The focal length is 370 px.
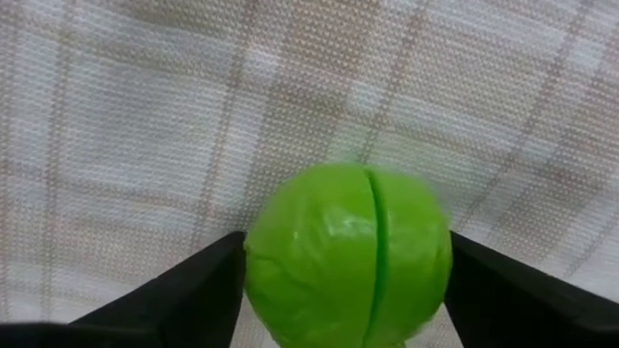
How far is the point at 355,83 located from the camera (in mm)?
95

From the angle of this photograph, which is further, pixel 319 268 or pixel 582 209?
pixel 582 209

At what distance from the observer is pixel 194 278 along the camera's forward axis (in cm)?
7.4

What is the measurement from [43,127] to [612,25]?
0.474ft

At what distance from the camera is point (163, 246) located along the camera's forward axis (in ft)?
0.351

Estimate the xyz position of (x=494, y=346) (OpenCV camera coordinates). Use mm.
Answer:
(39, 36, 76)

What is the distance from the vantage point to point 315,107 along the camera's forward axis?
0.318 ft

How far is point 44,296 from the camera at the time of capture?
10.9cm

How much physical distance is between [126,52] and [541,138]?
0.110 meters

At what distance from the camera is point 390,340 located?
0.087 m

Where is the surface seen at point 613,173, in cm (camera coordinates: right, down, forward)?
(8.9, 0.0, 10.7)

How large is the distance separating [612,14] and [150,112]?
0.118m

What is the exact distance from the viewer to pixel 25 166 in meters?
0.094

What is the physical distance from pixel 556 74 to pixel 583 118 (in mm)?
16

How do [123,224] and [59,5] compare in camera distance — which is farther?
[123,224]

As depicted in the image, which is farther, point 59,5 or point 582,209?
point 582,209

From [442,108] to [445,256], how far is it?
3.9 centimetres

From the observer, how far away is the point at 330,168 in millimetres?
92

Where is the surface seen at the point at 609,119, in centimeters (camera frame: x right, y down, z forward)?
(8.3, -1.5, 10.1)

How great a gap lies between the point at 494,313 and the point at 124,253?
0.097m

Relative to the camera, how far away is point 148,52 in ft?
0.287
